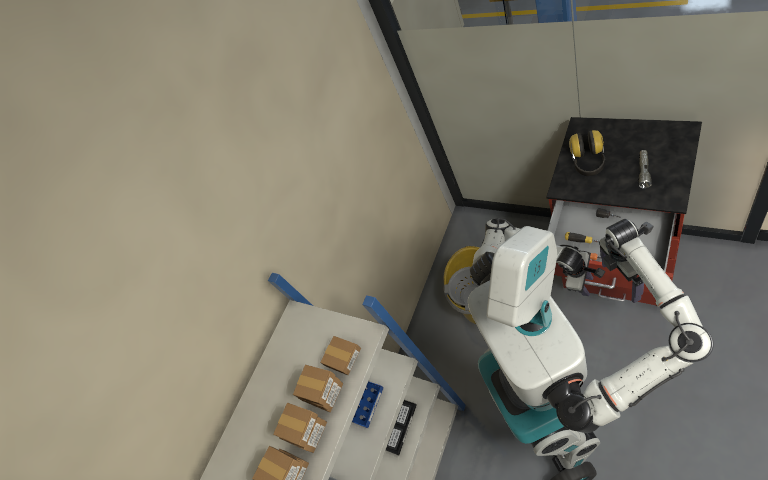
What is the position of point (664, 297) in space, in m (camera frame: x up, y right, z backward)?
(-0.135, 0.658, -1.210)

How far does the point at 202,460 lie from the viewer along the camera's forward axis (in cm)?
172.2

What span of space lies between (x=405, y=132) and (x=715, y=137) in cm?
133.8

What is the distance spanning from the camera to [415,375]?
2.792 meters

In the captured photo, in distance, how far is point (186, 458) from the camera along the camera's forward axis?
166.0 cm

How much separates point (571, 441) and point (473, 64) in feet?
5.096

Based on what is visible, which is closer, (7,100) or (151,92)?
(7,100)

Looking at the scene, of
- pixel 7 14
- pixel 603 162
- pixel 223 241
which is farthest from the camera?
pixel 603 162

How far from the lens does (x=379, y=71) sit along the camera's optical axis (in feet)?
7.525

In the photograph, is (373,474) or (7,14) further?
(373,474)

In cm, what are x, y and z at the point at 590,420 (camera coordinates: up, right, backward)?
(-43.3, 49.5, -123.6)

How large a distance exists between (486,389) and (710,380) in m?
0.995

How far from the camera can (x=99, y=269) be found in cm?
131.1

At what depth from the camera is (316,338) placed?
181.0 centimetres

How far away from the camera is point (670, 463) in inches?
85.90

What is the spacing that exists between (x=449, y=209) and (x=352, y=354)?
1715 millimetres

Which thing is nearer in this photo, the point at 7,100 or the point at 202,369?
the point at 7,100

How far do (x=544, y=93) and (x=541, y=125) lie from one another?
20.6cm

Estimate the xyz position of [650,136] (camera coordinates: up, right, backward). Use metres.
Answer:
(0.409, 1.053, -2.037)

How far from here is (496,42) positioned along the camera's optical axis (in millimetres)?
2106

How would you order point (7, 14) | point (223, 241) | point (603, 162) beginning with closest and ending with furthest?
point (7, 14) < point (223, 241) < point (603, 162)

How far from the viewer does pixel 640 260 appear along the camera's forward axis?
125.7cm

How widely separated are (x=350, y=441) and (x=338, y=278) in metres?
0.680
